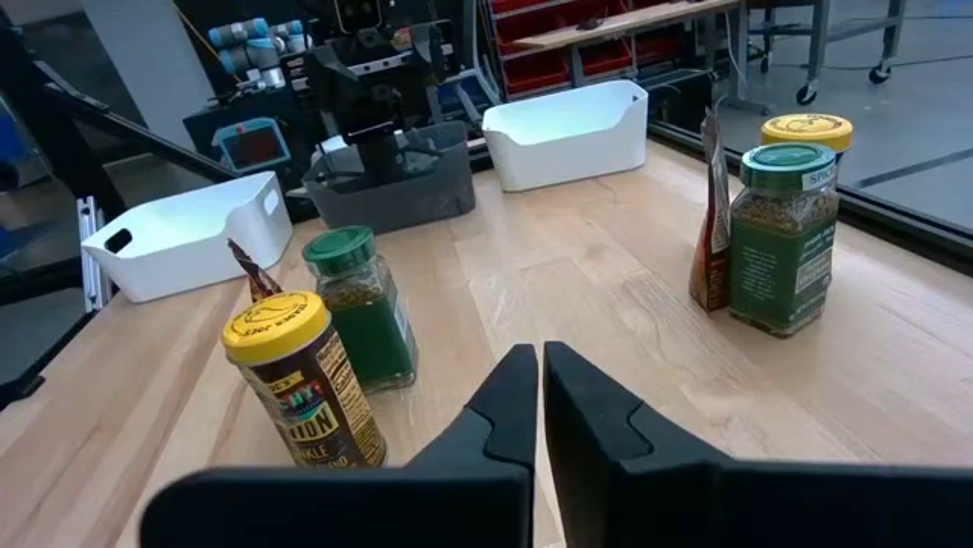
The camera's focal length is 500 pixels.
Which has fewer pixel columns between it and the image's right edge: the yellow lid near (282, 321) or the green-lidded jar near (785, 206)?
The green-lidded jar

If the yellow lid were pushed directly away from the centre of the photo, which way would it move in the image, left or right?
Left

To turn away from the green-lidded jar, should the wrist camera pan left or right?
Left

